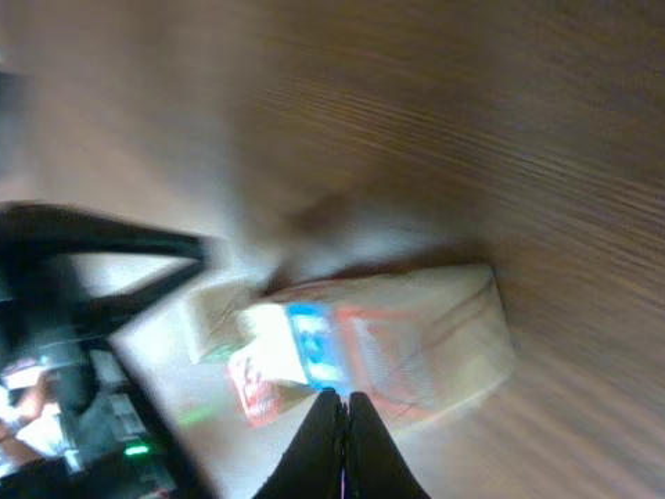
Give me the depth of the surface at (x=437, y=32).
about 11.2 centimeters
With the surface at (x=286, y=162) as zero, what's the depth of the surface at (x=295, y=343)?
about -3.2 centimeters
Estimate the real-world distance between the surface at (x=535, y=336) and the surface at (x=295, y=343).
about 7.3 centimeters
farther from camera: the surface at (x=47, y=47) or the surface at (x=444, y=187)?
the surface at (x=47, y=47)
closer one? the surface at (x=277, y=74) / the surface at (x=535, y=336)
the surface at (x=535, y=336)
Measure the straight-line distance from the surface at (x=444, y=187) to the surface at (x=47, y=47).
about 46.4 centimeters
